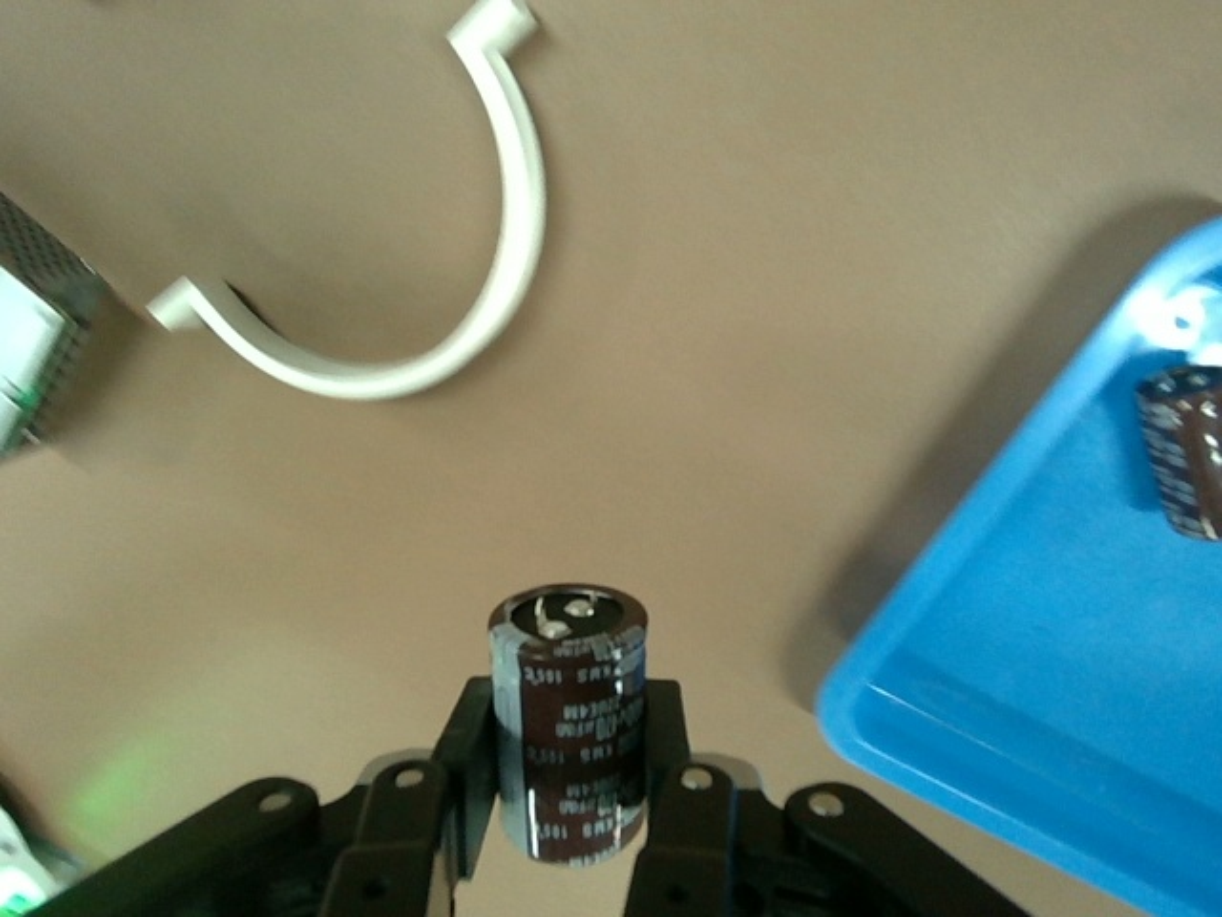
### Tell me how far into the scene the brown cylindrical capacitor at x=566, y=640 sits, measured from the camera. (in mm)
The brown cylindrical capacitor at x=566, y=640 sits about 128 mm away.

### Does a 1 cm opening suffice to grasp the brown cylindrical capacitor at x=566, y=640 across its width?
Nope.

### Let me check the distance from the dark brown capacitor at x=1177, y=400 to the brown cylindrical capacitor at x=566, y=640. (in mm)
248 mm or so.

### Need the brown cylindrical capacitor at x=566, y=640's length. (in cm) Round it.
That's around 5 cm.

